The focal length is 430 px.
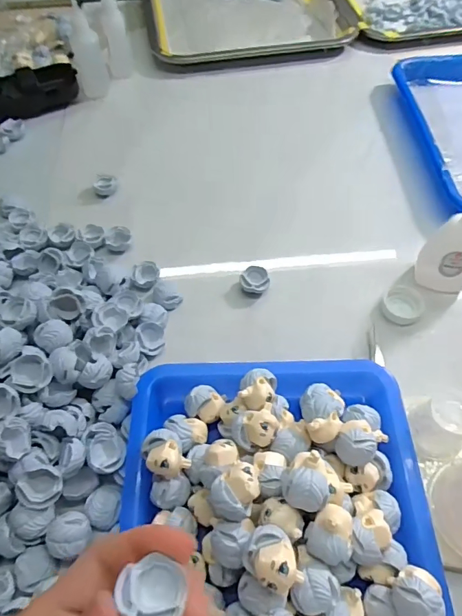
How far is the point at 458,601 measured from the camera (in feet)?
0.800

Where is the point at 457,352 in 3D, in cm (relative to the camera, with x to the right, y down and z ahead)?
(17.1, 3.3, 32.7)

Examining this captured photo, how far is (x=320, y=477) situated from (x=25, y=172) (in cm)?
39.3

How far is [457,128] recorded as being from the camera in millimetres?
450

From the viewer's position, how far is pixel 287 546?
0.210 metres

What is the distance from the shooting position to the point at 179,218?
424 millimetres

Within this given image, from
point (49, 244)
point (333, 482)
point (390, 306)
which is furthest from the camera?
point (49, 244)

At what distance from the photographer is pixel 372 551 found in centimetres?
22.2

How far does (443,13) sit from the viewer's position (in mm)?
564

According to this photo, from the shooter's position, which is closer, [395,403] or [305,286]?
[395,403]

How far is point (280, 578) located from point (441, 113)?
468 mm

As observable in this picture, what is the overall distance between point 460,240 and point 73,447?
299 mm

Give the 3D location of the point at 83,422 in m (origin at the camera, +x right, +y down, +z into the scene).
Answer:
(-0.095, 0.074, 0.280)

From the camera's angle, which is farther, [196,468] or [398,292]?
[398,292]

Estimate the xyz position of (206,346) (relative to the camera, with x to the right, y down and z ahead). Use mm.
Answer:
(-19, 29, 329)

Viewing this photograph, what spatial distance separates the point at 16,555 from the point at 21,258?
0.223 m

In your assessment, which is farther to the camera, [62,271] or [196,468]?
[62,271]

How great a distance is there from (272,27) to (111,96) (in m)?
0.245

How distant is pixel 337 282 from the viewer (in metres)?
0.364

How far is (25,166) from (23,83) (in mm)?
113

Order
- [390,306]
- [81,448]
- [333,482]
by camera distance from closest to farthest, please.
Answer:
[333,482]
[81,448]
[390,306]

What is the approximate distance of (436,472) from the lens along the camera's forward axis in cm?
27.1

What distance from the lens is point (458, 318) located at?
0.340 metres
